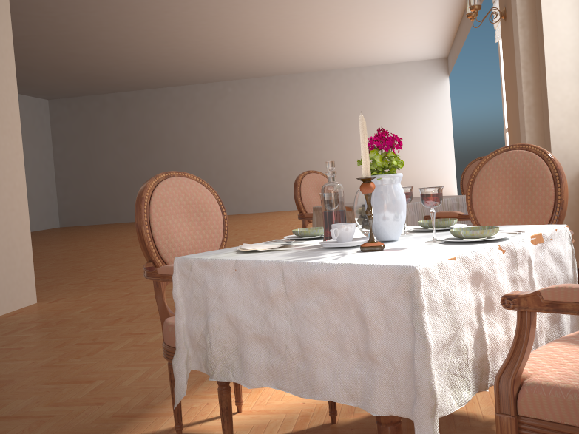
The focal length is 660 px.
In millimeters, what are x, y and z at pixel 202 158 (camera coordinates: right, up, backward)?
(-2608, 1765, -19798)

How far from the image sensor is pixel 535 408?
4.17 feet

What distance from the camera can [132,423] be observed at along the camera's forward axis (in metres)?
2.50

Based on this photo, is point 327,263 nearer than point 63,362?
Yes

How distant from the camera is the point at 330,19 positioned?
12.9 m

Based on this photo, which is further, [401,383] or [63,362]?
[63,362]

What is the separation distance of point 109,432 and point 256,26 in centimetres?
1159

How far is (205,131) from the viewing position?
19735 millimetres

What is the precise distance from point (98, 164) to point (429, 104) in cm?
1021

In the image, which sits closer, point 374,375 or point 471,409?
point 374,375

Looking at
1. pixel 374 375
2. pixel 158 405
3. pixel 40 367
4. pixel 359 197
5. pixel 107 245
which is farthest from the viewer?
pixel 107 245

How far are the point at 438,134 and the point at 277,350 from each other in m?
17.7

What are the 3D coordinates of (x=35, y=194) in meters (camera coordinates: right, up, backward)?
(-7.51, 0.68, -19.57)

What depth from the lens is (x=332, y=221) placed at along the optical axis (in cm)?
175

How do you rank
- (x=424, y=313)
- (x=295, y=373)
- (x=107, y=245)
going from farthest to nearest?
(x=107, y=245) > (x=295, y=373) > (x=424, y=313)

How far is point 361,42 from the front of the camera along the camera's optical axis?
15.4m

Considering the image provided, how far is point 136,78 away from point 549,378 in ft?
58.4

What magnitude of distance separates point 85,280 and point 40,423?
176 inches

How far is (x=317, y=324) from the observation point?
1432 millimetres

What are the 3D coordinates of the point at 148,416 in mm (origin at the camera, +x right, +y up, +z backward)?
(-542, -767, -2554)

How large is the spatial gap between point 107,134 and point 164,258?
18902 millimetres

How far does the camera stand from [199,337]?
1.73 m

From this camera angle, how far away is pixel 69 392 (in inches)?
116
